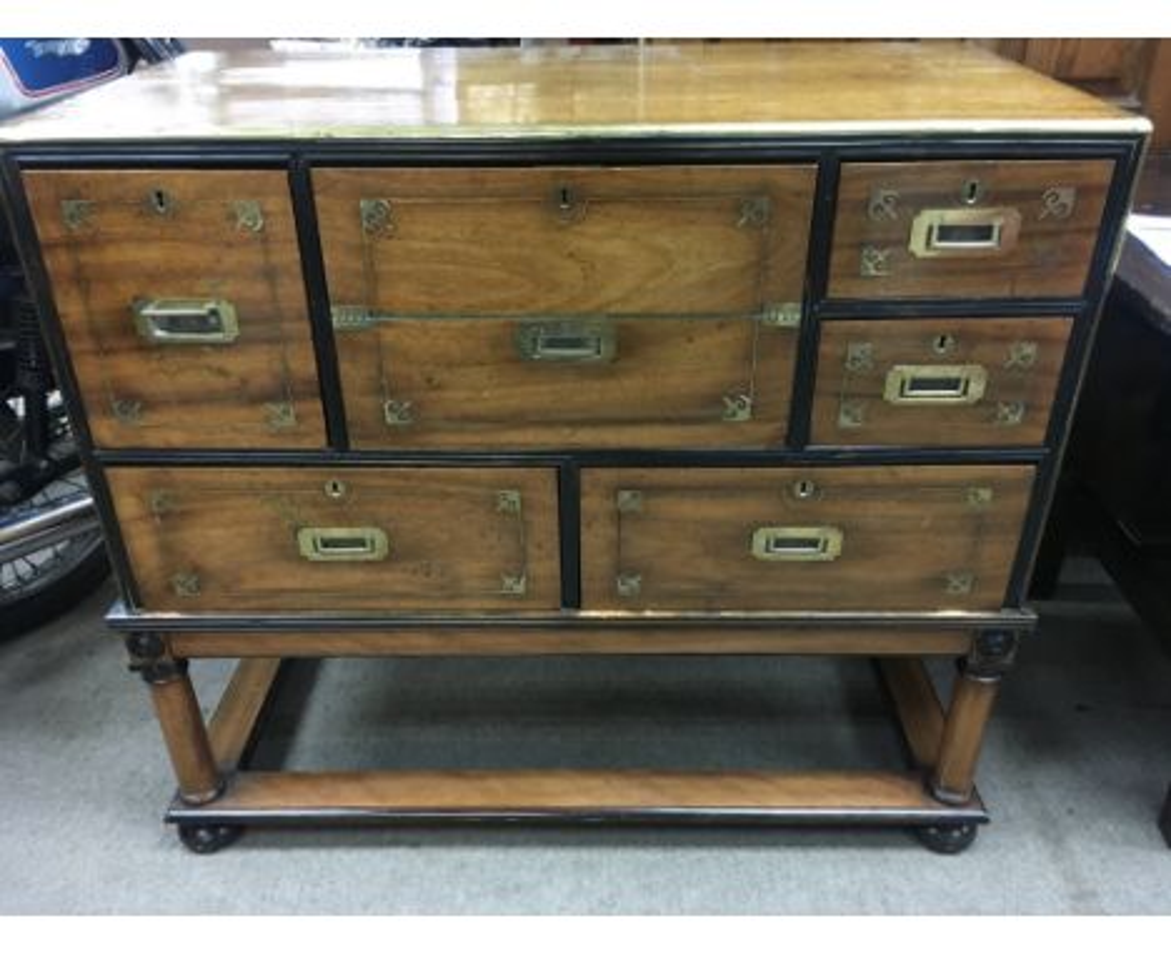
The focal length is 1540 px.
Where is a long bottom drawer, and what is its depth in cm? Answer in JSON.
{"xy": [801, 536], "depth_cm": 164.5}
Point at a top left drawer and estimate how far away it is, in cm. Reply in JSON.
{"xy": [181, 306], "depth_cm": 152.7}
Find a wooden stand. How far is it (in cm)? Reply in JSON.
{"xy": [581, 797], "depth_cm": 184.2}
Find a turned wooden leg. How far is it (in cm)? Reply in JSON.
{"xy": [969, 717], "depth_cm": 176.2}
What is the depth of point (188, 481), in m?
1.62
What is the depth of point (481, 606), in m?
1.70
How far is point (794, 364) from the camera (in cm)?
154.8
